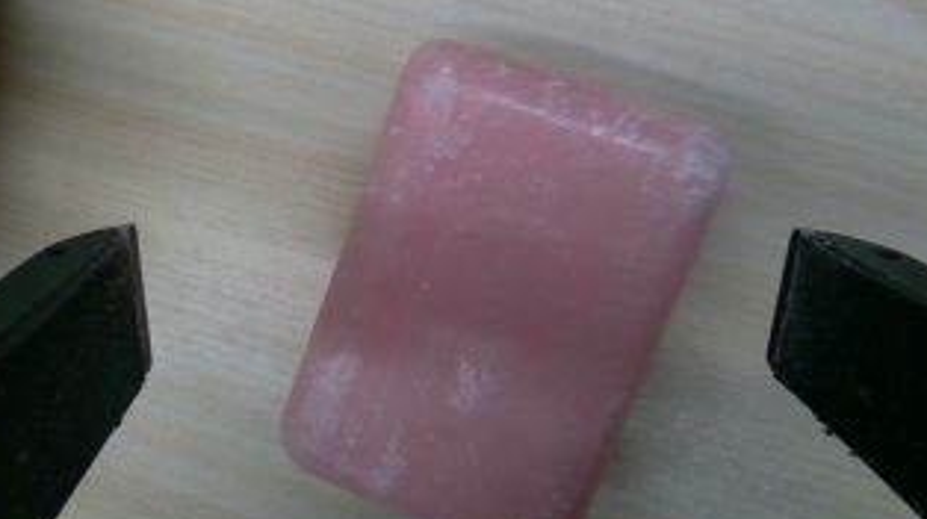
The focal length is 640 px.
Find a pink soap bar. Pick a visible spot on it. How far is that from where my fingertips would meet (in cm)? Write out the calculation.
Where the fingertips would meet: pixel (448, 243), depth ≈ 11.2 cm
Pink soap bar: pixel (538, 201), depth ≈ 9.5 cm
Ahead = object depth - fingertip depth = 9.5 - 11.2 = -1.7 cm
Right of the fingertips ≈ 1.2 cm
Down from the fingertips ≈ -0.7 cm
Distance = √(ahead² + right² + down²) = √((-1.7)² + 1.2² + (-0.7)²) = 2.2 cm
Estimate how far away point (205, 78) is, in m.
0.136
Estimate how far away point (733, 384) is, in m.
0.120
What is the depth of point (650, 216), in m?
0.092
